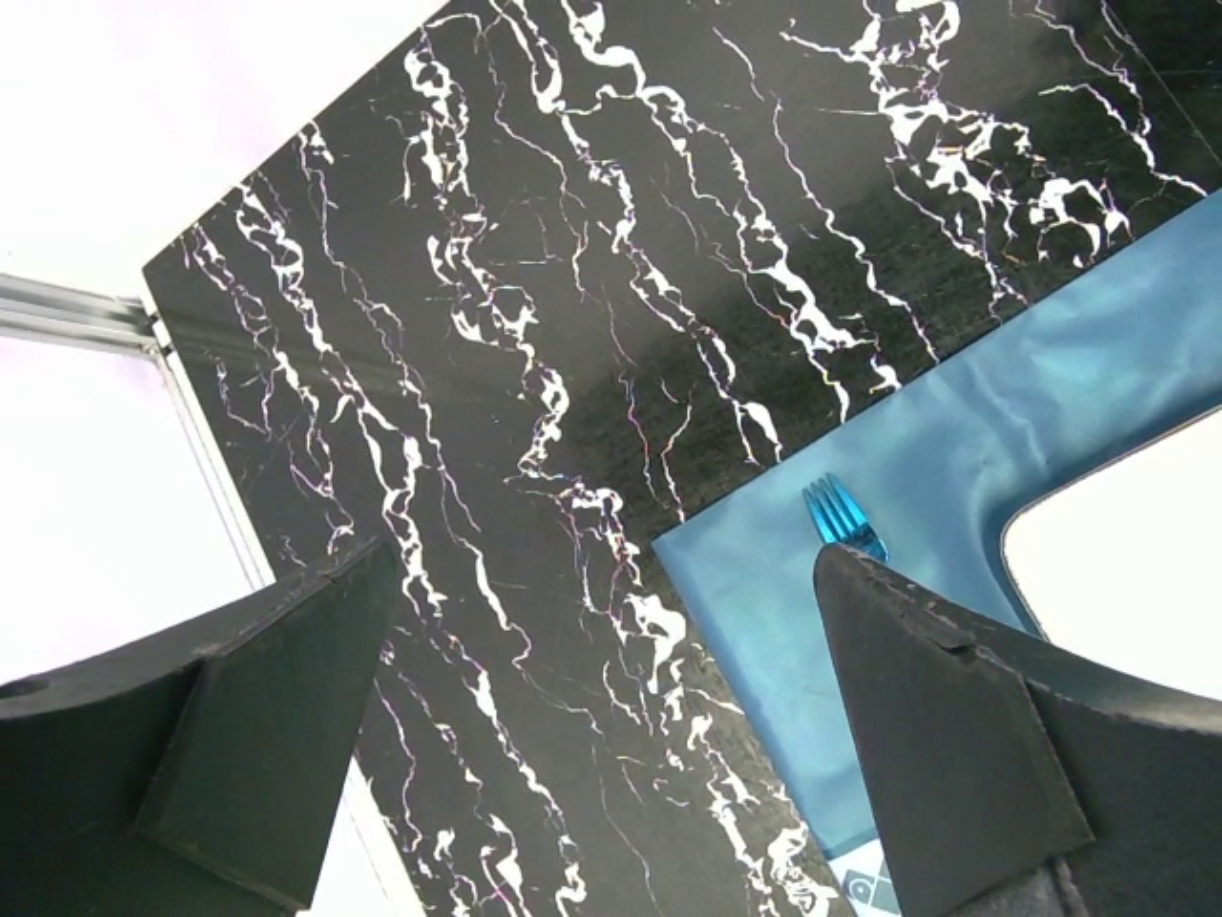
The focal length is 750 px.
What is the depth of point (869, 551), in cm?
39.0
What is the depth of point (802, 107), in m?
0.409
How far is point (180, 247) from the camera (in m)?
0.551
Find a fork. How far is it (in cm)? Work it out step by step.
Location: (842, 524)
Edges: (823, 537), (863, 512)
Apparent span = sqrt((863 - 823)^2 + (537 - 512)^2) = 47 px
True span ≈ 2.5 cm
Distance from the camera = focal length * true span / apparent span = 750 * 2.5 / 47 = 39.9 cm
